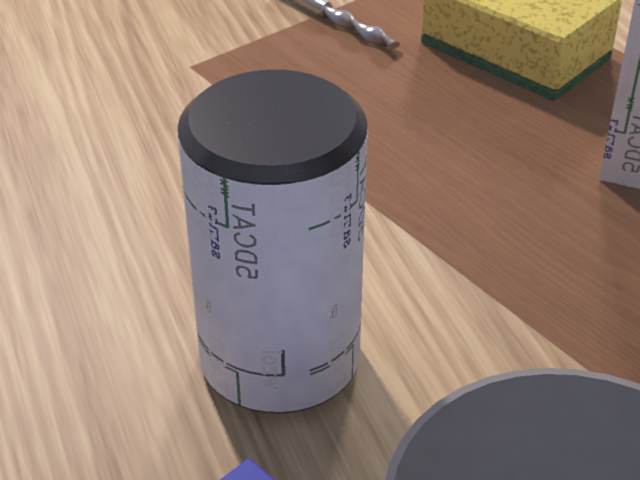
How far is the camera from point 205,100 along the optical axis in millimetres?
407

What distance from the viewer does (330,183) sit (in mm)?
387

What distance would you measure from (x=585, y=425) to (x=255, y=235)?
142mm

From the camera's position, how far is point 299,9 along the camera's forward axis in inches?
27.49

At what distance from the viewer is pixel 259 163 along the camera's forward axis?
0.379m

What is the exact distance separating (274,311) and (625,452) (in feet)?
0.452

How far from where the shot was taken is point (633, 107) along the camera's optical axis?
538 mm

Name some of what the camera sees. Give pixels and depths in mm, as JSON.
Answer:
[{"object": "sponge", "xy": [525, 38], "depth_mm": 614}, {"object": "can", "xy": [275, 236], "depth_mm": 393}]

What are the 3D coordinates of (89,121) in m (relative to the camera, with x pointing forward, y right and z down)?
(0.609, -0.121, -0.062)

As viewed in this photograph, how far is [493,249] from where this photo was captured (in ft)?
1.744

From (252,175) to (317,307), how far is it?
6.5cm

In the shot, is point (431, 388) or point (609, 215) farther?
point (609, 215)

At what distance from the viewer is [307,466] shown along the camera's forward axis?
1.436 ft

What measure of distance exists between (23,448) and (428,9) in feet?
1.121

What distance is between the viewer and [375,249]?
532 mm

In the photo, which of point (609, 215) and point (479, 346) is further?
point (609, 215)

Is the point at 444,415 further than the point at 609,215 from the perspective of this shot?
No

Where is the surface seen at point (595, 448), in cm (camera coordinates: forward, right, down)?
(42.6, 10.1, 7.7)
